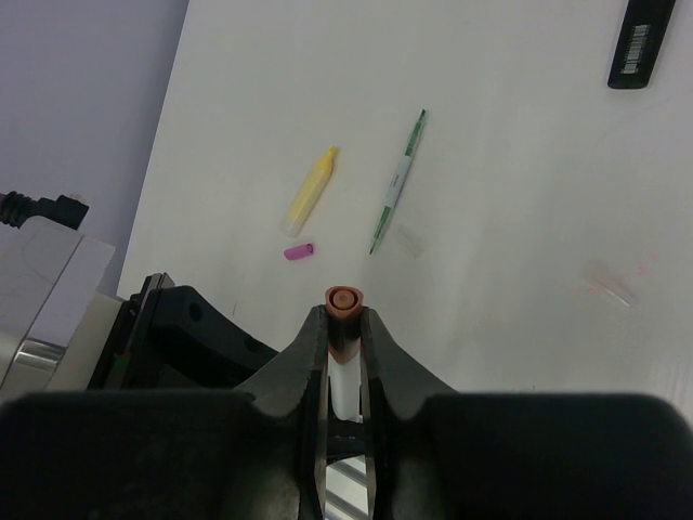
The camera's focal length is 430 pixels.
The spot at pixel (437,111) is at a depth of 0.37 m.
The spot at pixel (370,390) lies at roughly 0.08 m from the camera.
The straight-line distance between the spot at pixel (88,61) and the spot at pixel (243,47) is 0.24 m.
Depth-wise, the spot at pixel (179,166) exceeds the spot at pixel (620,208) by 0.32 m.
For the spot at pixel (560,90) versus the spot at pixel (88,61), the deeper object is the spot at pixel (88,61).
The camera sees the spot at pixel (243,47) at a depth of 0.56 m.
